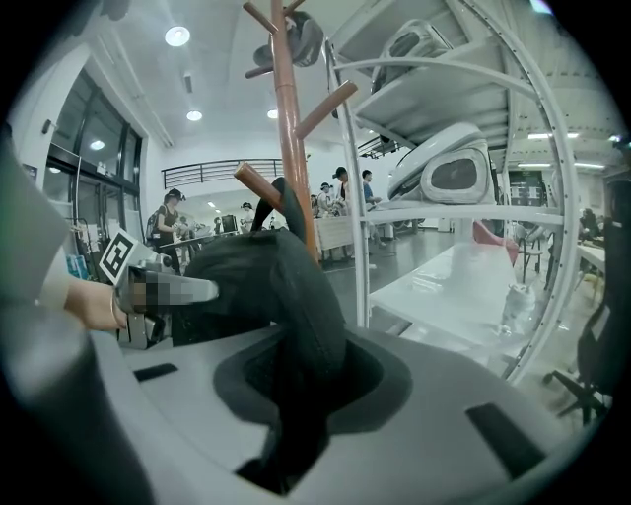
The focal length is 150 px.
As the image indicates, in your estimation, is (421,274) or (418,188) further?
(421,274)

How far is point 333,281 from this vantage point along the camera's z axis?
5.690ft

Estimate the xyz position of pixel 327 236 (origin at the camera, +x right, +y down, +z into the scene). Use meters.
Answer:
(0.172, -0.183, 1.877)

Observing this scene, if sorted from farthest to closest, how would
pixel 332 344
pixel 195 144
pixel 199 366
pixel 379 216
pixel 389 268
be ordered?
pixel 195 144 > pixel 389 268 > pixel 379 216 > pixel 332 344 > pixel 199 366

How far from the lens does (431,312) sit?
0.435 m

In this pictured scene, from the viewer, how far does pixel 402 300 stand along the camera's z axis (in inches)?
21.62

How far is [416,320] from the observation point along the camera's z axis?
0.422m

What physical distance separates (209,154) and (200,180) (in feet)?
3.083

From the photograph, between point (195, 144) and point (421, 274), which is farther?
point (195, 144)

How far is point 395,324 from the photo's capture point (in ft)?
2.929

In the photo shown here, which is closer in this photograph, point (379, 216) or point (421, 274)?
point (379, 216)

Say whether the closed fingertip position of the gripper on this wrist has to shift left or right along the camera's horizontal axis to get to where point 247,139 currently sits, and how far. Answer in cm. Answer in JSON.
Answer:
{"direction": "left", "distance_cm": 234.7}

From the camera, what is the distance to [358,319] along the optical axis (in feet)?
2.025

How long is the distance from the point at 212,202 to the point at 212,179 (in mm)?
895

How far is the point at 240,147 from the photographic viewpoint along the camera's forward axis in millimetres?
4309

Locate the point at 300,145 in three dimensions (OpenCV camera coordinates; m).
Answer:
(-0.018, -0.138, 0.171)

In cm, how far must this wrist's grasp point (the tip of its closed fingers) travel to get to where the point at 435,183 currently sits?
44.9

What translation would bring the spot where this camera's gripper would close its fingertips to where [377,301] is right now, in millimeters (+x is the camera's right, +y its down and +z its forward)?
(275, 164, 483)

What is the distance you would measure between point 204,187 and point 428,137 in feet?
19.297

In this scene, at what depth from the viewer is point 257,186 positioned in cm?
12.7

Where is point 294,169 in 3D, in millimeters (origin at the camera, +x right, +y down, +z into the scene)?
(-25, -103, 173)

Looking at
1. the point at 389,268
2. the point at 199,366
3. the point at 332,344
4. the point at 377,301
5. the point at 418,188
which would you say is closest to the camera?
the point at 199,366

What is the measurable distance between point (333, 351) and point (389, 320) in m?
1.103

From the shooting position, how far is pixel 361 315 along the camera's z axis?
60.6cm

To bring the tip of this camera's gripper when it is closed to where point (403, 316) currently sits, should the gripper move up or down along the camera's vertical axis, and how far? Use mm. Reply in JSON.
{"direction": "down", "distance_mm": 186}

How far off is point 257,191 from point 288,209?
0.034 meters

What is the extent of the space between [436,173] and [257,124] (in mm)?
6106
